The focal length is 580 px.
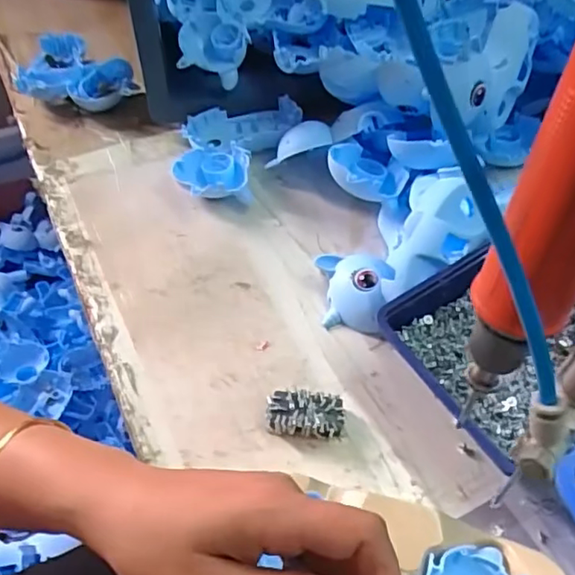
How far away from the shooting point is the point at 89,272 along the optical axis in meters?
0.511

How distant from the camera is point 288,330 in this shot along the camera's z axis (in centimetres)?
47.0

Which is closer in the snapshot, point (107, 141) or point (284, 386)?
point (284, 386)

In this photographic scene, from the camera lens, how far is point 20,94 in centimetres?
68.3

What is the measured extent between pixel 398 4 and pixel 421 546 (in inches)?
20.13

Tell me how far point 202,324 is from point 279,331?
63 mm

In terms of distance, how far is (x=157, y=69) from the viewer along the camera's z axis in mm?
594

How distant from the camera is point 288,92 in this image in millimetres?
628

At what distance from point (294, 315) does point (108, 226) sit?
20.7 cm

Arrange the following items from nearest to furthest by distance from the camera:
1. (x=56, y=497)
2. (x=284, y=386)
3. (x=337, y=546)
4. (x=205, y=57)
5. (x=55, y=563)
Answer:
(x=337, y=546) < (x=56, y=497) < (x=284, y=386) < (x=55, y=563) < (x=205, y=57)

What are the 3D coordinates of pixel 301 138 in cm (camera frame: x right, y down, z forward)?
(1.3, -14.0, 55.0)

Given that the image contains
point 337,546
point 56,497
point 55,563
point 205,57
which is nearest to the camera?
point 337,546

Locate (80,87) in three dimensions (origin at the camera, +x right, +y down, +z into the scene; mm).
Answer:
(-230, -222, 648)

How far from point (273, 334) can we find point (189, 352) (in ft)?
0.223

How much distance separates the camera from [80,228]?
549mm

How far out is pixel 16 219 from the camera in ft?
3.831

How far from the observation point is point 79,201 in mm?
576

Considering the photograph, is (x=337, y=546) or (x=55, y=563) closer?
(x=337, y=546)

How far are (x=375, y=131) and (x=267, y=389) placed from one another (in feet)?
0.879

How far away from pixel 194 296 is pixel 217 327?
1.49 inches

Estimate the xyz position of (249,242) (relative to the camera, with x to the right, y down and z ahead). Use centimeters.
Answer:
(-3.5, -4.1, 53.7)

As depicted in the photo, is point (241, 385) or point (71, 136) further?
point (71, 136)

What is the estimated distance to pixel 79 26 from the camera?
848 mm
